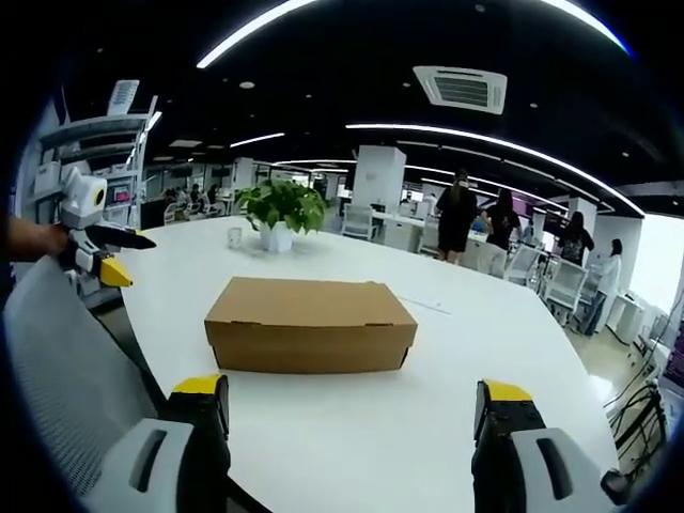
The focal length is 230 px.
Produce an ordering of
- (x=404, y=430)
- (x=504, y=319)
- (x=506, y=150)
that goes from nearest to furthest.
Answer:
1. (x=404, y=430)
2. (x=504, y=319)
3. (x=506, y=150)

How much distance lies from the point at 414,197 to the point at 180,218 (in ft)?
19.812

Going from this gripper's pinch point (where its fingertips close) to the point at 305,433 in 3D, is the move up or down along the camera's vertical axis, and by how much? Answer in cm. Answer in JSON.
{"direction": "down", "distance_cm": 12.8}

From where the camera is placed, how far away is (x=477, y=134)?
3022 millimetres

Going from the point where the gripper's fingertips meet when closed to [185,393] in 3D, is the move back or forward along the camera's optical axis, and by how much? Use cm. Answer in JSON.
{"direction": "back", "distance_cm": 5.7}

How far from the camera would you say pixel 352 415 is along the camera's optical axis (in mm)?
248

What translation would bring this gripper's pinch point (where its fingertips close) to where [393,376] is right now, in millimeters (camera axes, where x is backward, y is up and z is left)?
(-199, -104, -55)

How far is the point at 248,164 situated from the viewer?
5173 mm

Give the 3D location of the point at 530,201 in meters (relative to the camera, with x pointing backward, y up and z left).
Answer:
(-2.524, 1.131, -2.738)

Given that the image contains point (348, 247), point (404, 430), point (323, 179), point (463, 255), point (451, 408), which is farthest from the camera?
point (323, 179)

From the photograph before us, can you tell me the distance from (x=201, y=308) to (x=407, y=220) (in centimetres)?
325.6

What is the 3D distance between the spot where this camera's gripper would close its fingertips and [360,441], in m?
0.161

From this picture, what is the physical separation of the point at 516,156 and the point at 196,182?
8366mm

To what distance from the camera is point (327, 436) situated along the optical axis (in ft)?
0.698

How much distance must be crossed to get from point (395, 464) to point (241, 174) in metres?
6.532

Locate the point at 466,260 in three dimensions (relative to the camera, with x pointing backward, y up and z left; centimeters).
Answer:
(-269.7, 19.7, -150.6)

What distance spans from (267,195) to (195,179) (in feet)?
21.300

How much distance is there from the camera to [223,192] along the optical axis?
16.679 ft

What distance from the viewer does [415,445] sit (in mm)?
207

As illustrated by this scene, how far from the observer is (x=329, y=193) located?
18.977 feet

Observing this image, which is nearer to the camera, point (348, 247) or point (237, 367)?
point (237, 367)

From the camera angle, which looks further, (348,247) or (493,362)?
(348,247)

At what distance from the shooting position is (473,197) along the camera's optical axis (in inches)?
96.35

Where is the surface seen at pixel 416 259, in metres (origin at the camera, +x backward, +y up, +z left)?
(-1.092, 0.080, -0.321)

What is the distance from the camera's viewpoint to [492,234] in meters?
2.387

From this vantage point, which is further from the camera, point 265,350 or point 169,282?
point 169,282

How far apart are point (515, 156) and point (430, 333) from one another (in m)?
5.601
